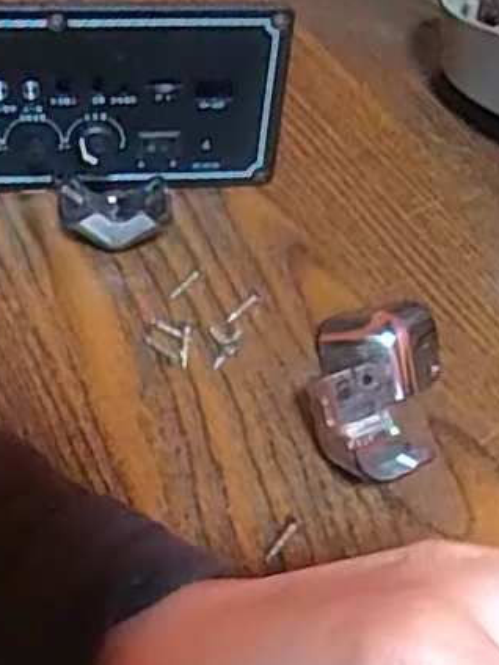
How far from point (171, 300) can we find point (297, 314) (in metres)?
0.041

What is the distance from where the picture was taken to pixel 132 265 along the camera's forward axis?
1.012 feet

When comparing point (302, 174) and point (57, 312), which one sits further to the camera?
point (302, 174)

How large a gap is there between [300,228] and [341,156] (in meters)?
0.041

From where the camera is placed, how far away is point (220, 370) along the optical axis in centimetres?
28.8

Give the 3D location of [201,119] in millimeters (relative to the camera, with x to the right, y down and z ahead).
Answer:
(-16, -71, 313)

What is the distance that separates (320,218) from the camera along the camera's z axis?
0.331 meters

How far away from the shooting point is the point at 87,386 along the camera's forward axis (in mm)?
280

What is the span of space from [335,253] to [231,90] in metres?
0.065

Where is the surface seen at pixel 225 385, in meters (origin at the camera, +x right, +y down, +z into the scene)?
(-0.008, 0.016, 0.286)

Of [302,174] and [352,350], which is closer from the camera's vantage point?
[352,350]

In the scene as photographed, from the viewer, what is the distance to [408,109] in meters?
0.375

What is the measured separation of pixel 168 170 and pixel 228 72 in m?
0.039

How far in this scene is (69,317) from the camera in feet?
0.962

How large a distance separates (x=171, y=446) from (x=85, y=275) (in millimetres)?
68

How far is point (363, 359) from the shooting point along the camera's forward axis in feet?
0.920

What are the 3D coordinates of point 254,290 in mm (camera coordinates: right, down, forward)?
(1, -14, 307)

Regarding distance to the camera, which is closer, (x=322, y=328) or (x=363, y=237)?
(x=322, y=328)

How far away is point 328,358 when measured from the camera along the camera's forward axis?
28.8 centimetres

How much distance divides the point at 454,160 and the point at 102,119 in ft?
0.448

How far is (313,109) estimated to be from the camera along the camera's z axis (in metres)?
0.362
